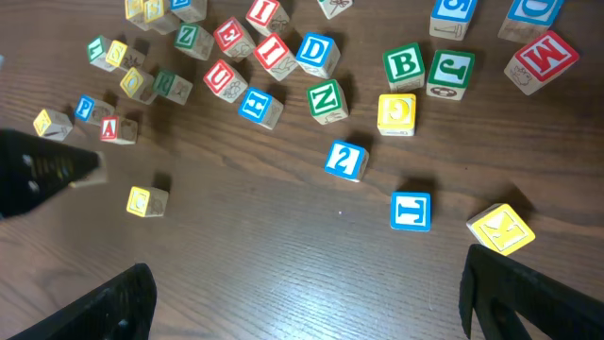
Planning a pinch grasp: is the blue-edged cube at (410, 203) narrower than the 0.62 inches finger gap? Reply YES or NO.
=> NO
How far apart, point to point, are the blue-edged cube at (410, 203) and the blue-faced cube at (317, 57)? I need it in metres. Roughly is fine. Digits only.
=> 0.16
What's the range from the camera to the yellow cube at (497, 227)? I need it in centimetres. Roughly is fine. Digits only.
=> 22
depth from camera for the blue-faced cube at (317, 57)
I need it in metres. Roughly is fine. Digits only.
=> 0.29
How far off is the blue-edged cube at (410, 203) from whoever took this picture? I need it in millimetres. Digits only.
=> 246
